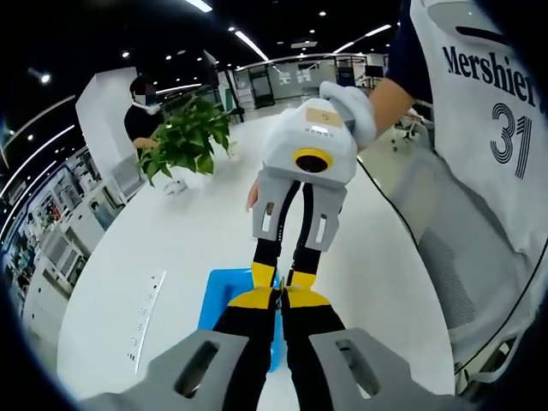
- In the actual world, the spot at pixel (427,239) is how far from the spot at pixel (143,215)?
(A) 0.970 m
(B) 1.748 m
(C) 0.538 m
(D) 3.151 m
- (A)
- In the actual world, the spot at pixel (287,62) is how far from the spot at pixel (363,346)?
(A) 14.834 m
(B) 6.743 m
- (B)
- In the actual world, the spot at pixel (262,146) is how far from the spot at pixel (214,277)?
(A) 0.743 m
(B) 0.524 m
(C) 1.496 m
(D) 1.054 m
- (A)
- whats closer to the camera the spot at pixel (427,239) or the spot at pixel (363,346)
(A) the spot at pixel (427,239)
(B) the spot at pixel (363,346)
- (B)
